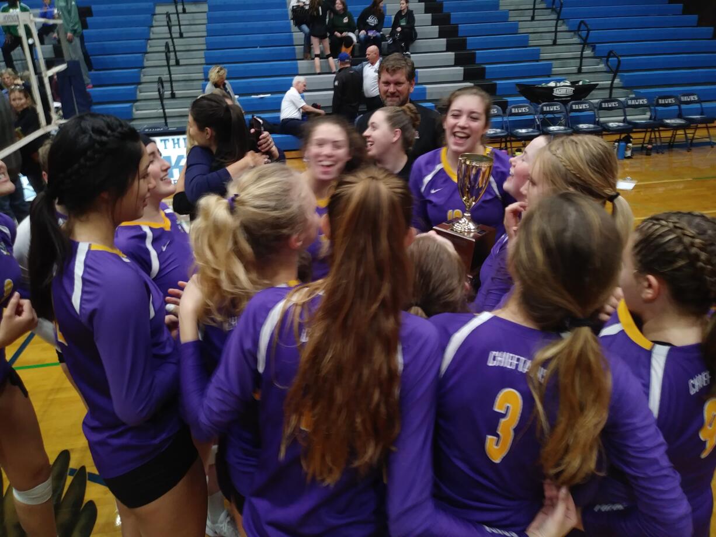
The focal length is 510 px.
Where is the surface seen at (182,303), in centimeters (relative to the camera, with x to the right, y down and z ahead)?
(-44, 9, 128)

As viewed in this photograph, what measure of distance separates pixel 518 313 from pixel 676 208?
19.9 ft

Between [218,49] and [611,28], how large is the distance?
9080 mm

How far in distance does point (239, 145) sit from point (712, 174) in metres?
7.47

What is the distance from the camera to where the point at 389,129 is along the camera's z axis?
2.52 metres

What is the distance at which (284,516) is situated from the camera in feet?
3.66

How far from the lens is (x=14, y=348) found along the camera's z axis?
3.74m

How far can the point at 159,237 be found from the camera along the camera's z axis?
72.5 inches

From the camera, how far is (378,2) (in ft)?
32.8

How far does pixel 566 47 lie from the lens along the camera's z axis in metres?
11.5

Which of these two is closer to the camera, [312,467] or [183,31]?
[312,467]

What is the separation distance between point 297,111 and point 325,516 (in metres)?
7.50

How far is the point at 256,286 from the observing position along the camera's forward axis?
1233 millimetres

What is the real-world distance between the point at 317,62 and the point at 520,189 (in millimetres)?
9061

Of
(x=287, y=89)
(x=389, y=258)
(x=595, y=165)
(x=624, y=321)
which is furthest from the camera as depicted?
(x=287, y=89)

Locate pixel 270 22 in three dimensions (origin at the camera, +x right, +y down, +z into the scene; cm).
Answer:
(-194, -547, 1144)

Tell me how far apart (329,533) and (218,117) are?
185 cm

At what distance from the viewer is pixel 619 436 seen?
1.05 m

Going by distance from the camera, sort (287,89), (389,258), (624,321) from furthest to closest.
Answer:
(287,89) > (624,321) > (389,258)

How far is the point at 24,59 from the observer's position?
28.5ft

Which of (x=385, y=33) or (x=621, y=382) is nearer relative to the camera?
(x=621, y=382)

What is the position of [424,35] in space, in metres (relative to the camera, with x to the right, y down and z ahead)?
(1.49, -5.19, 11.48)

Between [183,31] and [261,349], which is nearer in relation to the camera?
[261,349]
